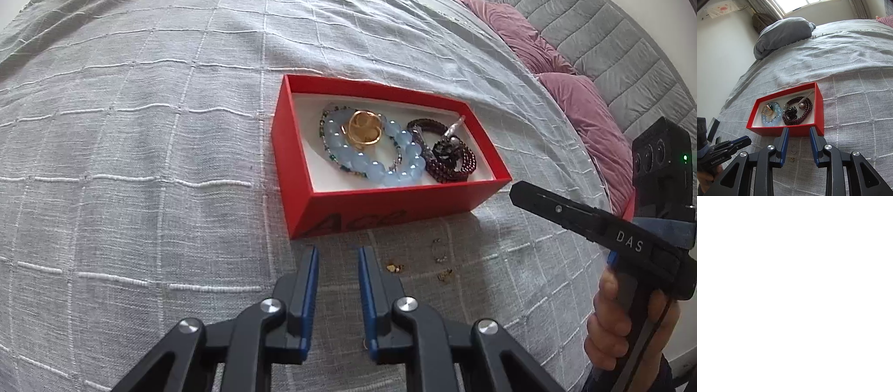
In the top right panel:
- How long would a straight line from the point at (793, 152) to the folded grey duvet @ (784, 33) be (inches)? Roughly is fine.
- 31in.
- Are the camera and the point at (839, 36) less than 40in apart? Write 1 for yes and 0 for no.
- 1
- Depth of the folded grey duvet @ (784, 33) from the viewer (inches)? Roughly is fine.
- 24in.
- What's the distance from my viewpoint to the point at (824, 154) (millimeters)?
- 69mm.
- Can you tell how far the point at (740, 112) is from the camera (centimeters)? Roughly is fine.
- 39cm.
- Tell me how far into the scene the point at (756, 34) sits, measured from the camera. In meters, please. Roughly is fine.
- 1.70m.
